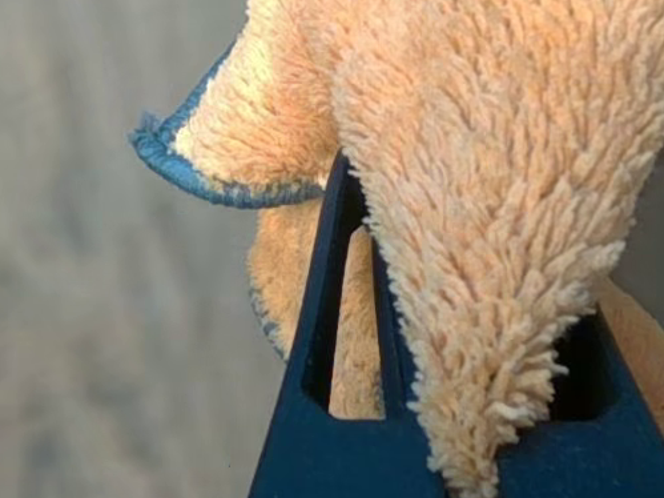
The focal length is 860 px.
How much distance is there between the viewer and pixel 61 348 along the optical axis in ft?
0.885

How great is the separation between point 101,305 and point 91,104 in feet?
0.207

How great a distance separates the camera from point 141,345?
256 mm

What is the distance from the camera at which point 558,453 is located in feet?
0.256

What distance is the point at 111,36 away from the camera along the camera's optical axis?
21.1 cm

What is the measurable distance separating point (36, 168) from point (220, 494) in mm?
114

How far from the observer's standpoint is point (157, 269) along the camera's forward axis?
240 mm

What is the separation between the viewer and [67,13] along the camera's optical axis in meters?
0.213

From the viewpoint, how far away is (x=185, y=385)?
0.256m

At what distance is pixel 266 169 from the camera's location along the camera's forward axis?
0.401ft

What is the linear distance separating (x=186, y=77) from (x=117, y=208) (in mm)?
47

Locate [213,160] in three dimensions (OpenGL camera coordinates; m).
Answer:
(-0.017, 0.013, -0.124)

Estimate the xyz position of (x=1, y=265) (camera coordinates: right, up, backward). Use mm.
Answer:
(-100, -5, -264)

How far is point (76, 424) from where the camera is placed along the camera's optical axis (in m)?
0.284

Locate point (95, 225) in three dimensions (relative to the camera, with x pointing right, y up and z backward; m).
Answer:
(-0.066, 0.007, -0.241)

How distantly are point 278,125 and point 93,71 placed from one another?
0.116 m
